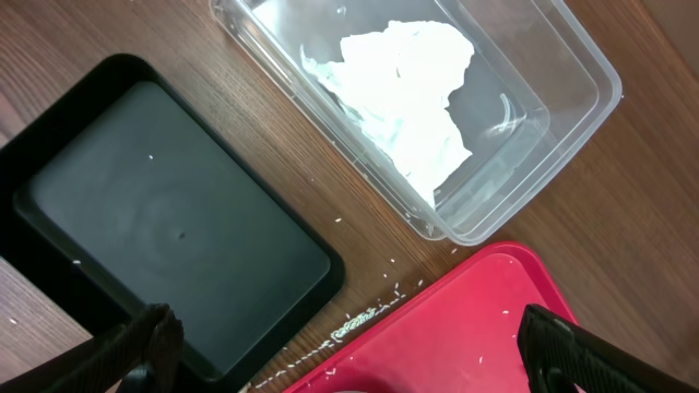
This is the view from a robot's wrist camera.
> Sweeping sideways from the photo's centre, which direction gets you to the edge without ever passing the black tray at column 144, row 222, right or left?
Right.
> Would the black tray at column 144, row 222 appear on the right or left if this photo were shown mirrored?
Right.
